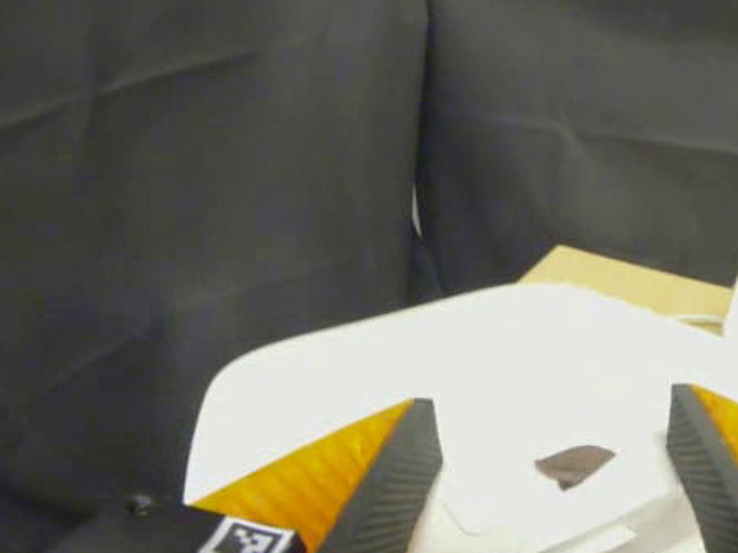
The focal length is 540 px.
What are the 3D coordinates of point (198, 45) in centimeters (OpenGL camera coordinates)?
(-26.0, 33.5, -64.6)

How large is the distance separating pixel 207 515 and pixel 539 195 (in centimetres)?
81.0

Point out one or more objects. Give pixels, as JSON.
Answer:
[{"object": "rice cooker", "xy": [547, 398]}]

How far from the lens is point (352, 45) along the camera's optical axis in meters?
0.778

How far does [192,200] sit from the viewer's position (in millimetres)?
744

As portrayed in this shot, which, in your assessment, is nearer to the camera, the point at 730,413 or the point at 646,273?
the point at 730,413

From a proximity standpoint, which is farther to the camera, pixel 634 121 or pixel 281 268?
pixel 281 268

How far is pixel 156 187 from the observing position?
2.302 ft

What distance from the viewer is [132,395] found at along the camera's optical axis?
0.795m

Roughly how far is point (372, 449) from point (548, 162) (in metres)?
0.739

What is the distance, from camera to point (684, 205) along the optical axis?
2.112ft

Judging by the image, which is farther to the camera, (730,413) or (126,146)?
(126,146)

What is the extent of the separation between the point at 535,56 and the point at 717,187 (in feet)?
1.161

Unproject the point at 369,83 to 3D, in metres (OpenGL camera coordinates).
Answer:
(-0.013, 0.357, -0.827)

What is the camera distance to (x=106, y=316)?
0.723 metres

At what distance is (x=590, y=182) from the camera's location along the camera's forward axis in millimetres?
735

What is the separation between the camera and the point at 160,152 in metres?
0.685

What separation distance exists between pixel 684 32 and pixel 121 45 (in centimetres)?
74.7
